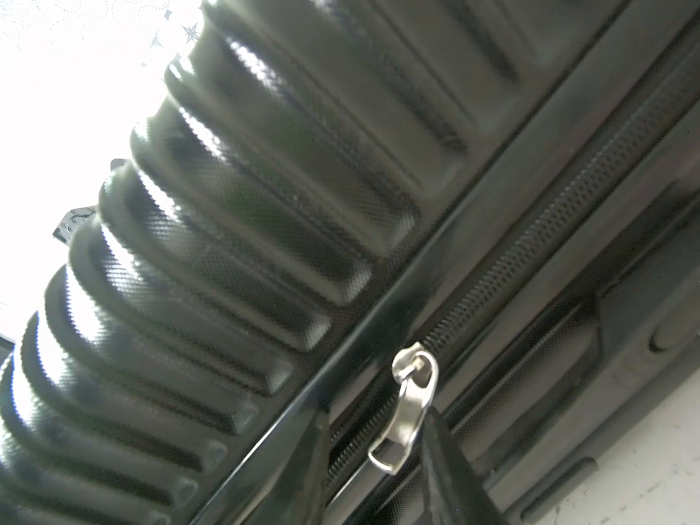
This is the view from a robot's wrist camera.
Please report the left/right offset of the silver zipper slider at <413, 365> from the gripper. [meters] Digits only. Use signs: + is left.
-0.013
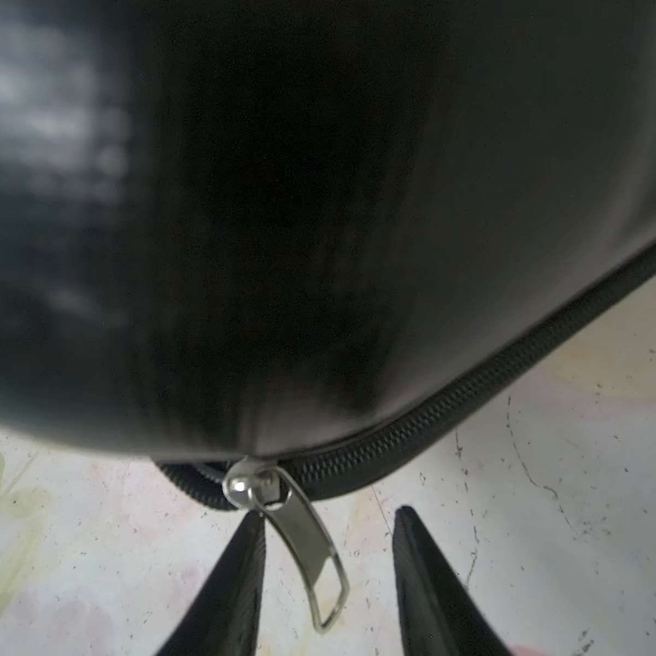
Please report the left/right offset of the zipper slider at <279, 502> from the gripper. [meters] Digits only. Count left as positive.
0.012
